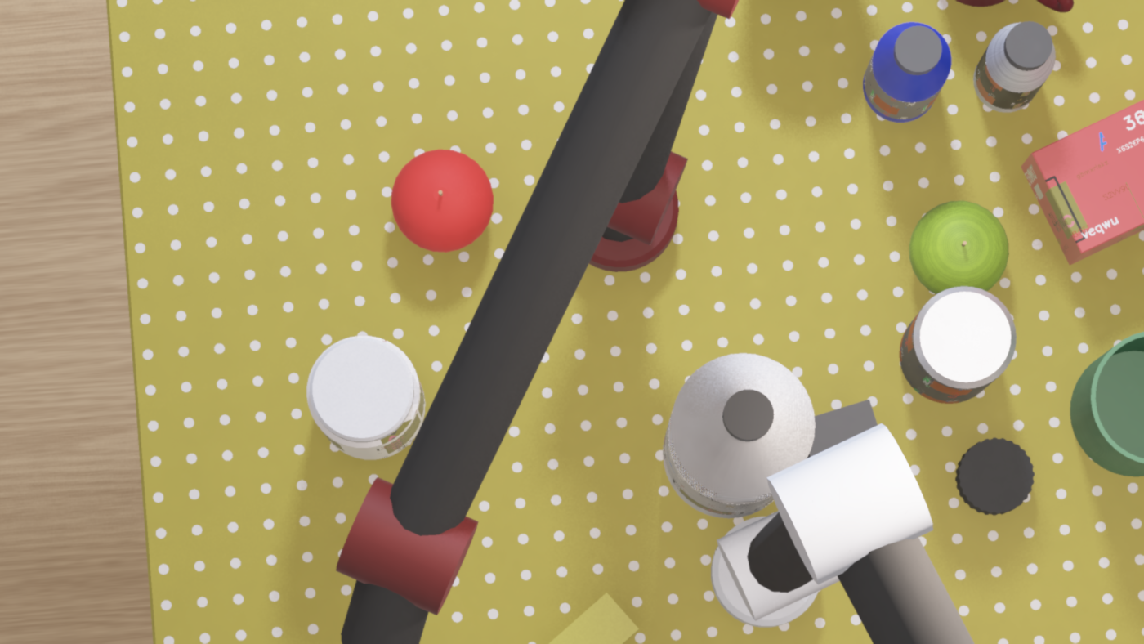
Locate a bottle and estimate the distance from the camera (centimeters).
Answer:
[1014,66], 262.7 centimeters

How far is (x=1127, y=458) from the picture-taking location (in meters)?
2.63

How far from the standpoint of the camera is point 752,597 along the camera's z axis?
8.221 ft

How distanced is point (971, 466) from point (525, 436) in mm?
297

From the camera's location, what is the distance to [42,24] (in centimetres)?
340.2

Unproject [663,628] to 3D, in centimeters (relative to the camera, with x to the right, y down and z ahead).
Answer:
(6.1, 20.4, 271.8)

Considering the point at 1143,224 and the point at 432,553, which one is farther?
the point at 1143,224

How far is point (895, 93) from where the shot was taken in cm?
265.3

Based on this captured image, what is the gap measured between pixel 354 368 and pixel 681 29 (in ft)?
1.43

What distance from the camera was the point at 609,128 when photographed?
7.501ft

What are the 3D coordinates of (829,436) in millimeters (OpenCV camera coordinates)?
(169, 75, 2683)

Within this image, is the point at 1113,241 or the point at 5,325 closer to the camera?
the point at 1113,241

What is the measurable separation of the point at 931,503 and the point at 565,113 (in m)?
0.36

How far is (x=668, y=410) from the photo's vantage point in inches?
107.60

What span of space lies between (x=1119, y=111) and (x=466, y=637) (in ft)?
1.82

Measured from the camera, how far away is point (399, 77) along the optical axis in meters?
2.76

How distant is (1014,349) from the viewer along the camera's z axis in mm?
2619

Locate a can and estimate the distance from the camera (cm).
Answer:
(958,345), 261.5 cm

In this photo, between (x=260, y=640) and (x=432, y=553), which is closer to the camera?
(x=432, y=553)
